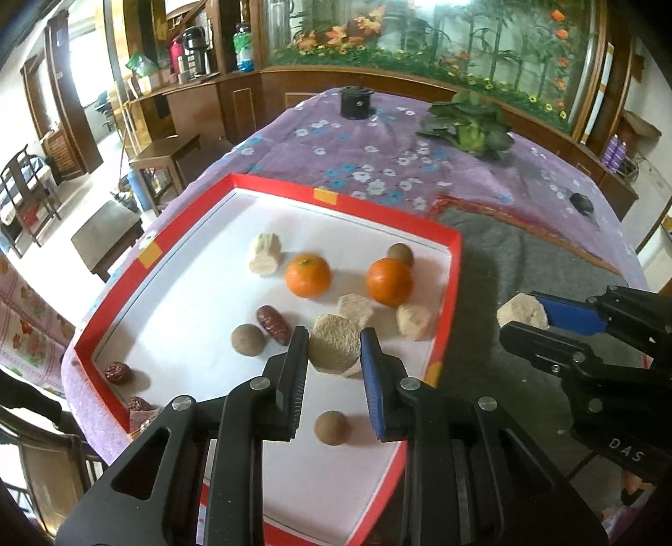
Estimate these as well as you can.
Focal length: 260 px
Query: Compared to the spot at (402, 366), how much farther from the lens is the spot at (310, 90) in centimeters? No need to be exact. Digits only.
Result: 100
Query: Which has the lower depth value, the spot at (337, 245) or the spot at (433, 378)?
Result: spot at (433, 378)
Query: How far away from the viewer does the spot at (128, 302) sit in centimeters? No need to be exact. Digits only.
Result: 19
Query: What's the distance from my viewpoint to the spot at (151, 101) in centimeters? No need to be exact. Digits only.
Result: 123
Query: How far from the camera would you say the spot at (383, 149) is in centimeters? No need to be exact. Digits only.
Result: 36
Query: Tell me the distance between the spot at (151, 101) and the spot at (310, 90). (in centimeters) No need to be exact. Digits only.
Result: 128
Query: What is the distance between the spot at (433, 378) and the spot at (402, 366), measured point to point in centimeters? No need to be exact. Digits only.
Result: 6
